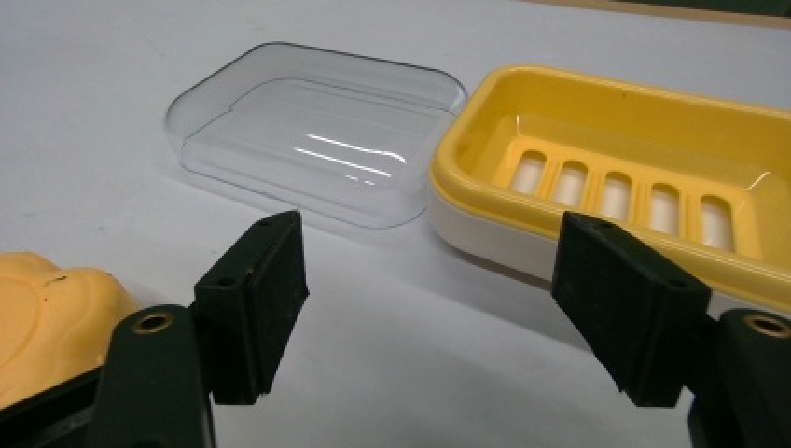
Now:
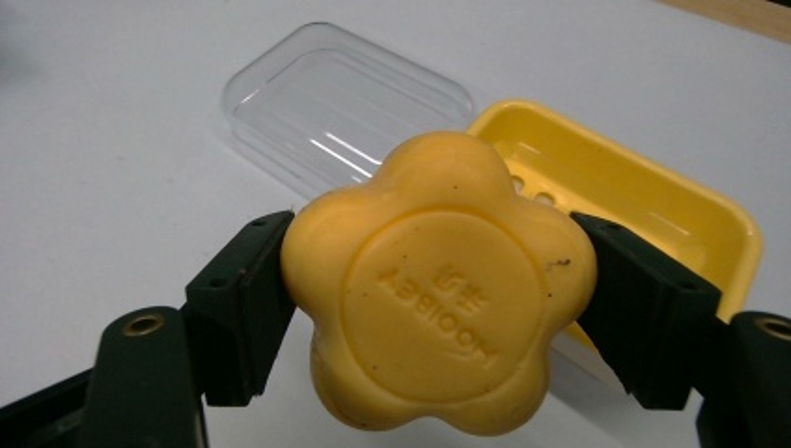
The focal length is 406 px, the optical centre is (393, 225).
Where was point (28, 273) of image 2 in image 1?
out of view
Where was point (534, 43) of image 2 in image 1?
[499, 49]
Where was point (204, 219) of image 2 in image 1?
[148, 262]
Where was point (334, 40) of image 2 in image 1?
[291, 70]
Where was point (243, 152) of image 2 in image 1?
[196, 182]
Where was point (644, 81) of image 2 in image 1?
[620, 63]
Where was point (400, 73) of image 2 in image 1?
[369, 87]
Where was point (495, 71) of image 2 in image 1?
[469, 74]
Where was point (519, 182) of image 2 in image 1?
[538, 157]
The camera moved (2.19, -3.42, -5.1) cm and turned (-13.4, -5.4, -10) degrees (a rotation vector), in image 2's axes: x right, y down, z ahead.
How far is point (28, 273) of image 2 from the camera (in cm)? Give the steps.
In image 1: out of view, so can't triangulate
Depth by eye ≈ 19.3 cm
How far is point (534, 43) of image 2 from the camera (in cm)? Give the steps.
In image 1: (499, 49)
Lens distortion: small
With the camera's turn undone = (499, 49) rotated by (13.4, 5.4, 10) degrees = (604, -58)
Disparity in y = -58 - 43 = -101 px
Pixels from centre = -58 - 225 = -283 px
Depth = (focal length · move down - pixels from centre · move ahead) / disparity = (406 · (-3.42) - (-283) · (-5.1)) / (-101) = (-1388.52 - 1443.3) / (-101) = -2831.82 / (-101) = 28.0 cm
